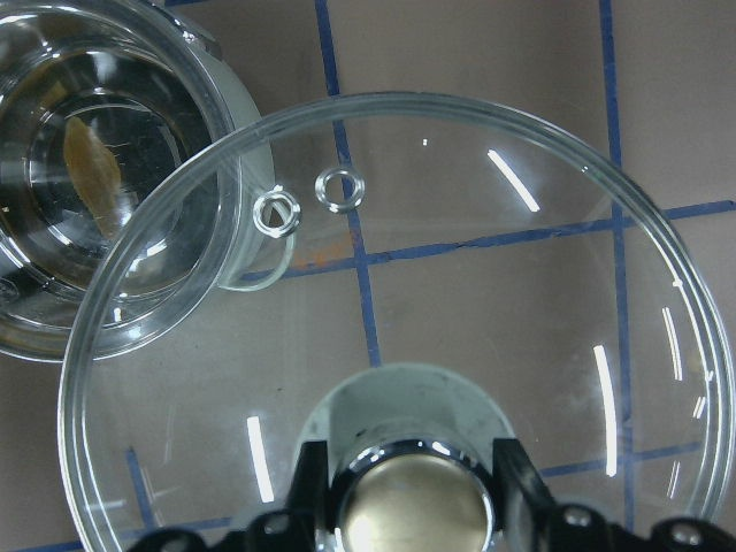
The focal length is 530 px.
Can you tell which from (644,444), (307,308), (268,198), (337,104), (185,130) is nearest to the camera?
(337,104)

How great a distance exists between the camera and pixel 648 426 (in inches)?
20.54

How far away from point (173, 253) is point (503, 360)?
0.307 metres

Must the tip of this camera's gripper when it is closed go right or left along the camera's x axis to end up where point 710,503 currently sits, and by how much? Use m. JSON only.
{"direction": "right", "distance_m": 0.114}

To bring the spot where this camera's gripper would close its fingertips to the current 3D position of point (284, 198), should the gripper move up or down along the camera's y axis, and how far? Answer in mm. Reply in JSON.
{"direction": "up", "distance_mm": 107}

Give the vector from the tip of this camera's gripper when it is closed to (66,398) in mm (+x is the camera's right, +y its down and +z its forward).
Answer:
(-122, -13, 34)

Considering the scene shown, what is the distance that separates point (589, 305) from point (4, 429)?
1.842ft

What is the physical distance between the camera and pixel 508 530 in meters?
0.139

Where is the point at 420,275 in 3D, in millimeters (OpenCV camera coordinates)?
(45, -1, 486)

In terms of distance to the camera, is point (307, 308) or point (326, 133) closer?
point (326, 133)

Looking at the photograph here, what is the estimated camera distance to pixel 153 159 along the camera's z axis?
1.393 ft

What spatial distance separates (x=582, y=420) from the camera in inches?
20.40

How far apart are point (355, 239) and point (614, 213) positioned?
23.3 centimetres

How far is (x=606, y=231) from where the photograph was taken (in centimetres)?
48.3

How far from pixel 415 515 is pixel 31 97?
42.2 centimetres

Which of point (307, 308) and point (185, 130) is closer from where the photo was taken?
point (185, 130)

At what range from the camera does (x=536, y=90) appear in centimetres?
45.8

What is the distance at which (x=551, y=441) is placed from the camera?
0.521 meters

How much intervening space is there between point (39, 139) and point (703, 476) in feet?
1.557

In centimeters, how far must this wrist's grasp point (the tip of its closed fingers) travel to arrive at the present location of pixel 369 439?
2.4

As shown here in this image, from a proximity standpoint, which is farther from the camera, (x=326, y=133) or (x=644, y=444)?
(x=644, y=444)

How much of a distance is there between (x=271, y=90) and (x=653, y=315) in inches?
15.80

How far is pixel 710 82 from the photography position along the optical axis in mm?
461

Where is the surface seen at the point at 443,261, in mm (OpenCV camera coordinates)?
(66, -13, 484)

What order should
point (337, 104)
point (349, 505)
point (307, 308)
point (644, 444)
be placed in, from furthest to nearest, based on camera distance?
1. point (644, 444)
2. point (307, 308)
3. point (337, 104)
4. point (349, 505)

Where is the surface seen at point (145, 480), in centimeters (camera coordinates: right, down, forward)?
(-21.7, 19.7, 51.6)

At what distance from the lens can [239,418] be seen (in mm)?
506
